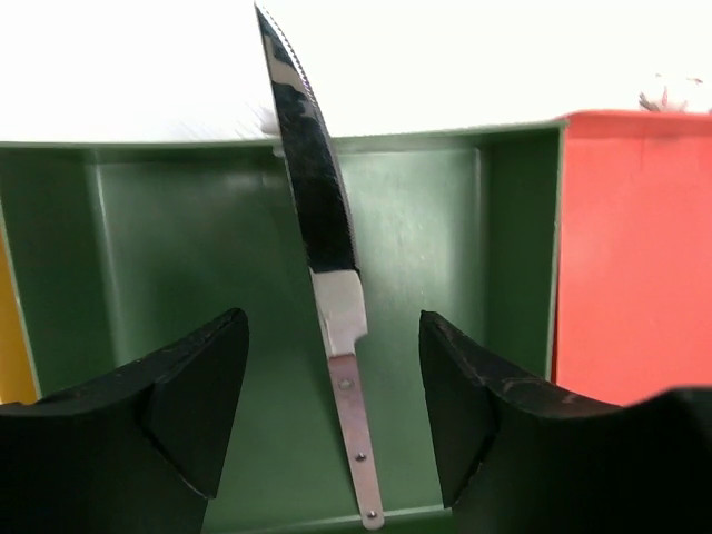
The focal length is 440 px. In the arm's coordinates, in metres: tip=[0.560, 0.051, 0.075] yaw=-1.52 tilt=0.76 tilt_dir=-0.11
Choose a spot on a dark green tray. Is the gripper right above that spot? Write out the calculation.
Dark green tray: pixel (135, 241)
Where the gripper would land: (318, 290)
Offset right in the image: about -0.083 m
Offset up in the image: about 0.024 m
Image right, in the arm's axes = (cos(yaw), sin(yaw)) = (cos(-1.52), sin(-1.52)) = (0.051, -0.999)
Image up, in the arm's axes = (-sin(yaw), cos(yaw)) = (0.999, 0.051)
Move = offset right * image right + offset up * image up = -0.083 * (0.051, -0.999) + 0.024 * (0.999, 0.051) = (0.020, 0.084) m
Target = tip + move = (0.560, 0.051) + (0.020, 0.084) = (0.580, 0.135) m
Length of the move = sqrt(0.020^2 + 0.084^2) = 0.086 m
Lined up (within 0.02 m)? 0.086 >= 0.02, so no
